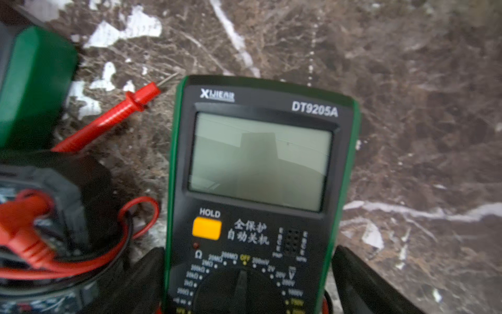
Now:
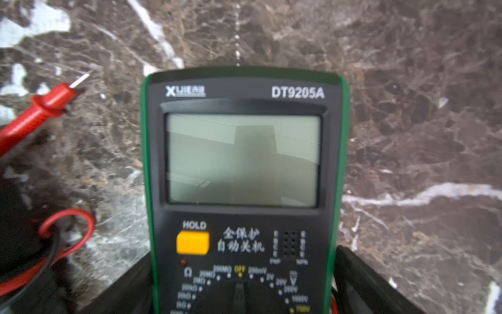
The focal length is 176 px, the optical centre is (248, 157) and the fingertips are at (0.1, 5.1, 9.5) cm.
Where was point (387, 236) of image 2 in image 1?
[435, 249]
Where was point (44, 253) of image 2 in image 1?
[121, 236]
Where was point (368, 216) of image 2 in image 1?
[419, 228]
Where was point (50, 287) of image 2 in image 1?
[120, 268]
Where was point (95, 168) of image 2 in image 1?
[166, 161]
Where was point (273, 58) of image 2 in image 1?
[343, 74]
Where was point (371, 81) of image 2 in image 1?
[433, 102]
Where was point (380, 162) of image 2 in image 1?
[434, 178]
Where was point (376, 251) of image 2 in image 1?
[423, 261]
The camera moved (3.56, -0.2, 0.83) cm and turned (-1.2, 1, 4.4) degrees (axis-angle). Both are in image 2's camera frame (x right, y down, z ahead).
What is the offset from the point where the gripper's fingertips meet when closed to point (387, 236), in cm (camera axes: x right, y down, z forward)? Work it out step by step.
In image 1: (435, 249)
Lens distortion: small
Without the rotation = (435, 249) rotated by (1.2, -1, -4.4) degrees = (433, 229)
Disparity in x = 433 - 387 = 46 px
Pixels from centre = 433 - 248 = 185 px
Depth = (focal length * move right - pixels from centre * move ahead) / disparity = (176 * 3.56 - 185 * 0.83) / 46 = (626.56 - 153.55) / 46 = 473.01 / 46 = 10.3 cm
Right of the camera ≈ 8.1 cm
Down from the camera ≈ 4.3 cm
From the fingertips = (right, down, depth) - fingertips = (8.1, 4.3, 10.3) - (0.1, 5.1, 9.5) = (8.0, -0.8, 0.8) cm
If I closed now, would that point be between the fingertips? no
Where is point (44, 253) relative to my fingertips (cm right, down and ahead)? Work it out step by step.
In image 1: (121, 236)
Lens distortion: small
Without the rotation = (121, 236) rotated by (1.2, -1, -4.4) degrees = (124, 242)
Disparity in x = 124 - 44 = 80 px
Pixels from centre = 124 - 248 = -124 px
Depth = (focal length * move right - pixels from centre * move ahead) / disparity = (176 * 3.56 - (-124) * 0.83) / 80 = (626.56 - (-102.92)) / 80 = 729.48 / 80 = 9.1 cm
Right of the camera ≈ -10.6 cm
Down from the camera ≈ 4.6 cm
From the fingertips = (right, down, depth) - fingertips = (-10.6, 4.6, 9.1) - (0.1, 5.1, 9.5) = (-10.7, -0.5, -0.4) cm
If I closed now, would that point be between the fingertips? no
